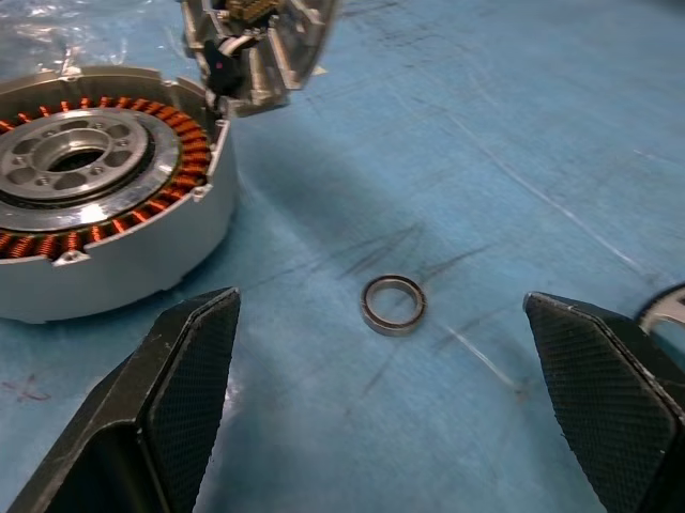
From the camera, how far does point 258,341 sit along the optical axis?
0.12 m

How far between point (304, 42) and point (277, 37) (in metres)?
0.01

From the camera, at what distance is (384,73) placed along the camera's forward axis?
0.768 feet

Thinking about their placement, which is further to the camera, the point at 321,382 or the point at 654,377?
the point at 321,382

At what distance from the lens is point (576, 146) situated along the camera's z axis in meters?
0.20

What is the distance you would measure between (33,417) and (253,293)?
0.07 metres

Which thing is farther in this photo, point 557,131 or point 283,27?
point 557,131

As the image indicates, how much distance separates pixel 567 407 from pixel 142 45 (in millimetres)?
279

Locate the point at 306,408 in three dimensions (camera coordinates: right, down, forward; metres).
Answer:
(-0.008, 0.041, 0.113)

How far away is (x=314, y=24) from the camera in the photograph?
9.5cm

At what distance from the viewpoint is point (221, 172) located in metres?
0.12

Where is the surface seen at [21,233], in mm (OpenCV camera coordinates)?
(-85, -7, 113)

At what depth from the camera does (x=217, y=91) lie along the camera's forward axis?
0.14 meters

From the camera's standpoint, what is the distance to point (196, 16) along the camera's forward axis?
143mm

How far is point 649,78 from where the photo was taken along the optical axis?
0.24 meters

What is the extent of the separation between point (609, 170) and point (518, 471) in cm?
14.4

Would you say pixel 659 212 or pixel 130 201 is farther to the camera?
pixel 659 212

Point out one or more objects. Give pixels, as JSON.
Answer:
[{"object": "small loose metal ring", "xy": [393, 305]}]
